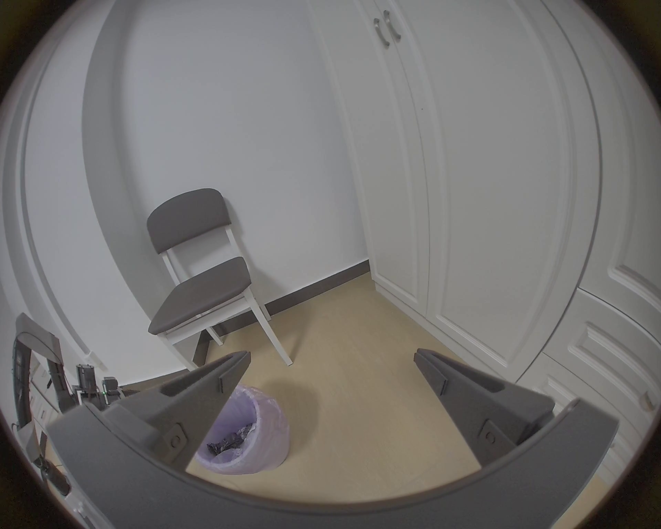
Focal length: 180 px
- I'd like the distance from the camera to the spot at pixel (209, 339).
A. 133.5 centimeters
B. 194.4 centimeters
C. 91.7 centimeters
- C
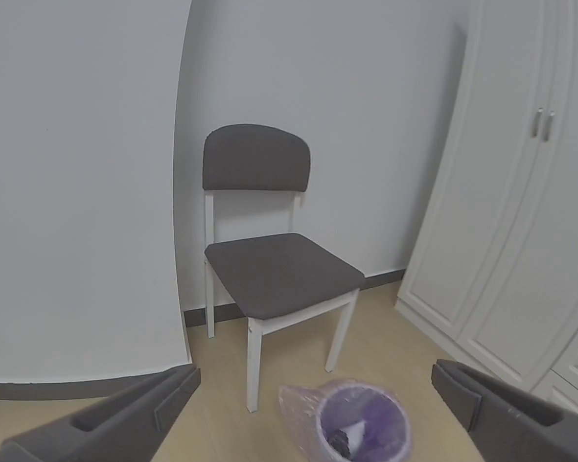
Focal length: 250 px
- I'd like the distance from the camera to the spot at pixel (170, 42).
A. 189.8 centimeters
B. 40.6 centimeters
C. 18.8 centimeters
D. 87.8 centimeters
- B
